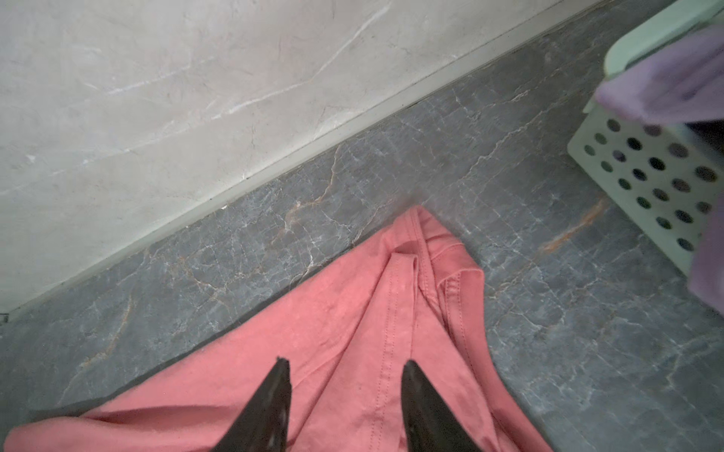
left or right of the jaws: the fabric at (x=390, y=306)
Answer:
right
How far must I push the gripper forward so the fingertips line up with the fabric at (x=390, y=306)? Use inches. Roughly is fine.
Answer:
4
